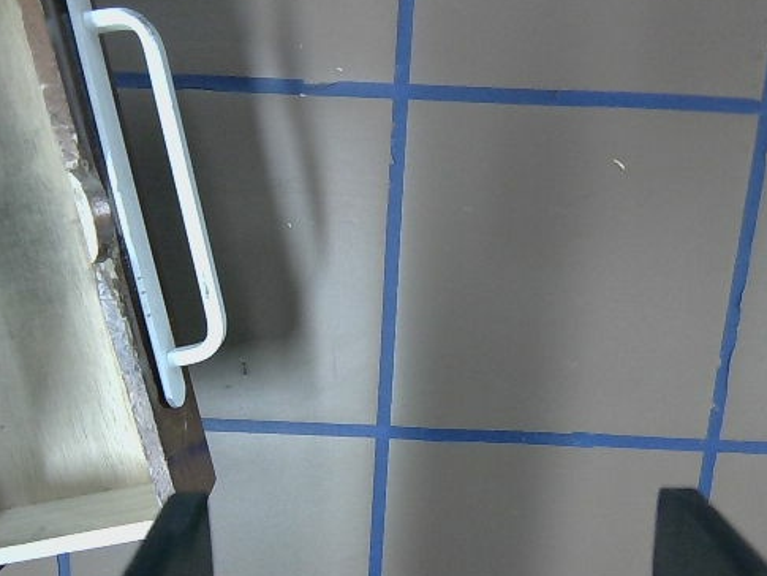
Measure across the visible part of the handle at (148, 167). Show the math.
True span: about 16.5 cm
Edge pixels: (111, 8), (195, 362)
Apparent span = sqrt((195 - 111)^2 + (362 - 8)^2) = 364 px
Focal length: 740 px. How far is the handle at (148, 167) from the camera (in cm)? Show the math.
Distance = focal length * true span / apparent span = 740 * 16.5 / 364 = 33.5 cm
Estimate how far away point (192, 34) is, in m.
0.461
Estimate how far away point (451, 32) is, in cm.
46.0
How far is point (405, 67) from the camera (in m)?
0.465
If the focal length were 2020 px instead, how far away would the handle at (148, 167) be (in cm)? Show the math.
Distance = focal length * true span / apparent span = 2020 * 16.5 / 364 = 91.6 cm
